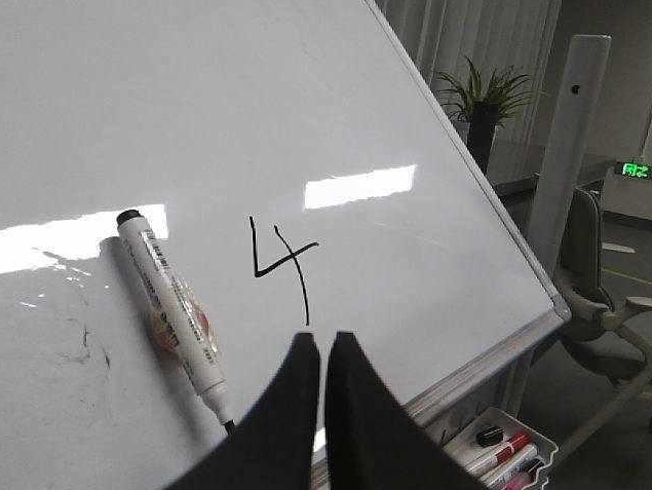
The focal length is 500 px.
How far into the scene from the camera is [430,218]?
0.505 m

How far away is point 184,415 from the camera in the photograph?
0.265 metres

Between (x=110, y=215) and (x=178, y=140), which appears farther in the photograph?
(x=178, y=140)

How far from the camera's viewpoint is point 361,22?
61.3 centimetres

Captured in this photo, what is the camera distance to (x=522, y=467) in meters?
0.568

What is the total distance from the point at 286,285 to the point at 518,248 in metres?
0.352

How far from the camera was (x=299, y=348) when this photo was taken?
104 millimetres

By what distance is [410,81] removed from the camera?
2.052 feet

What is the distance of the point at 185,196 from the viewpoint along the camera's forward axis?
1.080 ft

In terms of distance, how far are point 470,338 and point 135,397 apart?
29.7cm

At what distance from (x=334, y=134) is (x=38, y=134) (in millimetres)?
252

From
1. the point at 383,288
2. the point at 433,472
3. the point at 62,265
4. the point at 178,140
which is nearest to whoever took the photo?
the point at 433,472

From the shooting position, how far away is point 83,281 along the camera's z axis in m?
0.264

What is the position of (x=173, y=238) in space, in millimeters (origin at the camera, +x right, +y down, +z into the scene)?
(-93, -4, 309)

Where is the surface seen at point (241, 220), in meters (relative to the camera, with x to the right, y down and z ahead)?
(-0.058, -0.017, 0.349)

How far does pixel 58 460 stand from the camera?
0.223m

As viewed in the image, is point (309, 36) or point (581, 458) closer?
point (309, 36)

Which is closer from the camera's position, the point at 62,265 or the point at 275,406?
the point at 275,406

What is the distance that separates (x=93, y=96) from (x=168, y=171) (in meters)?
0.065

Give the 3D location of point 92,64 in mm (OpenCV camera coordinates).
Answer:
(-154, -119, 333)

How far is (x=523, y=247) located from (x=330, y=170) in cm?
28.5

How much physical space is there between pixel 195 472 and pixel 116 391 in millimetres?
208

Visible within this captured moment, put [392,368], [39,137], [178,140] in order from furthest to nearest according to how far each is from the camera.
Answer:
[392,368]
[178,140]
[39,137]
